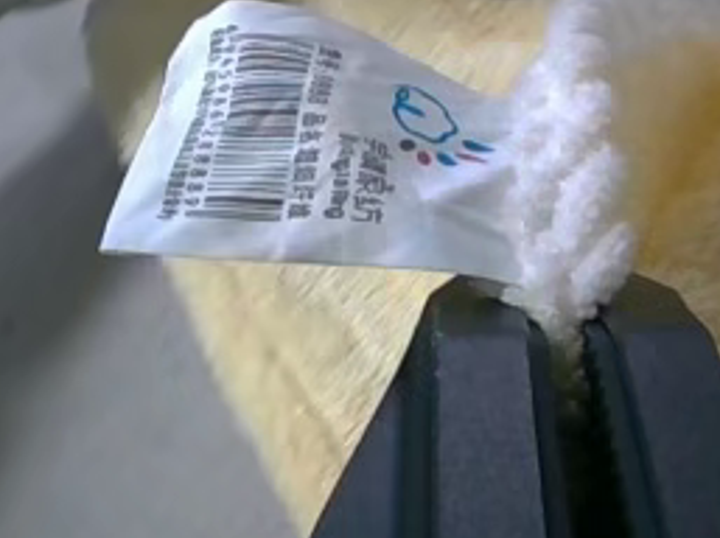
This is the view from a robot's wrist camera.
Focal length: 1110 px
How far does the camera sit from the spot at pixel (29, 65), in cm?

About 31.5 cm

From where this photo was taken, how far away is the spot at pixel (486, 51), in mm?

About 184 mm

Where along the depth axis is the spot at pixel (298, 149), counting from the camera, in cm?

About 10.6 cm

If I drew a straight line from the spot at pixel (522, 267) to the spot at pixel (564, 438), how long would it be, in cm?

About 1.5 cm

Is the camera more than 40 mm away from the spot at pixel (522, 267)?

Yes

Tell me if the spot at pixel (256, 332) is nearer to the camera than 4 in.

No

